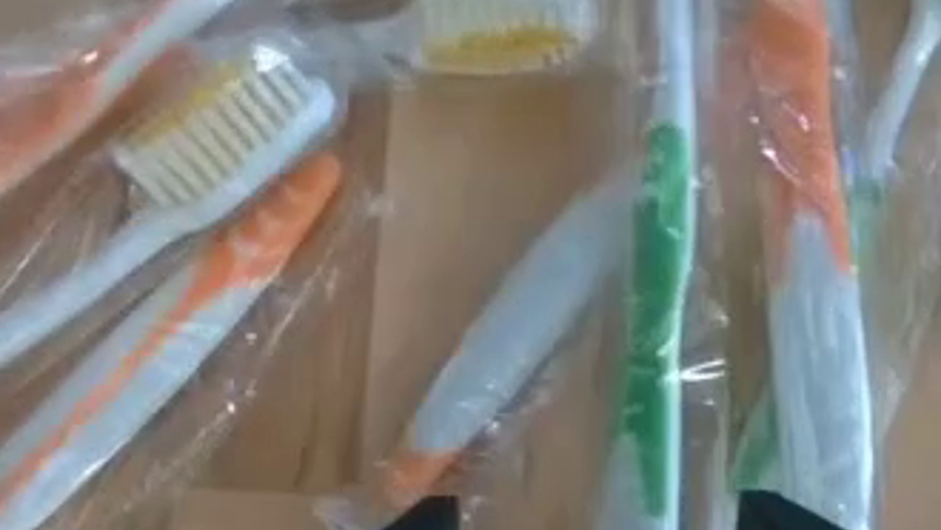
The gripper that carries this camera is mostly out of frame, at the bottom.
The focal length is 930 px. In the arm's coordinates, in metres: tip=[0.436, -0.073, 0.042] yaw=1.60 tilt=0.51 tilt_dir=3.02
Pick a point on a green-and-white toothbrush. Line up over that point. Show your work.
Green-and-white toothbrush: at (637, 485)
Going straight down, the gripper lands at: (575, 519)
Gap right in the picture ≈ 0.009 m
Gap up in the picture ≈ 0.005 m
Picture right, in the arm's axes = (cos(yaw), sin(yaw)) = (cos(1.60), sin(1.60)) = (-0.029, 1.000)
Picture up, in the arm's axes = (-sin(yaw), cos(yaw)) = (-1.000, -0.029)
Move = gap right · picture right + gap up · picture up = 0.009 · (-0.029, 1.000) + 0.005 · (-1.000, -0.029) = (-0.005, 0.009) m
New position = tip + move = (0.436, -0.073) + (-0.005, 0.009) = (0.431, -0.064) m
Length of the move = √((-0.005)² + 0.009²) = 0.010 m
Lined up before the move (within 0.02 m)? 0.010 < 0.02, so yes
